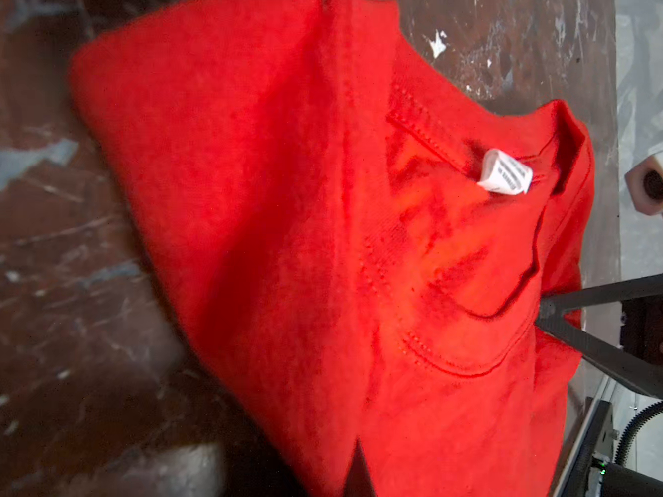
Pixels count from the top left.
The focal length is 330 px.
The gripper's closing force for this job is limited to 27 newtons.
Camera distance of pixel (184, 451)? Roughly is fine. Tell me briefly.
3 inches from the camera.
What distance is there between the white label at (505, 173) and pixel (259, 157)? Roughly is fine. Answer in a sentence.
It comes to 5 inches.
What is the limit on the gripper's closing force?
The closing force is limited to 27 newtons.
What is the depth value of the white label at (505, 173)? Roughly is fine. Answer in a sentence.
It's roughly 6 inches from the lens.
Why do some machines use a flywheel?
A flywheel stores rotational energy and helps keep the machine's speed steady.
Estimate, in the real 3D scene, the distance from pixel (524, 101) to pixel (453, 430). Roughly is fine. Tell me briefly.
8 inches or so.
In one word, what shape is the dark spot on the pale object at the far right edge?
Round
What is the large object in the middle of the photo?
It is a red piece of clothing that looks like a shirt.
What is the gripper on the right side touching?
The red fabric near the neckline
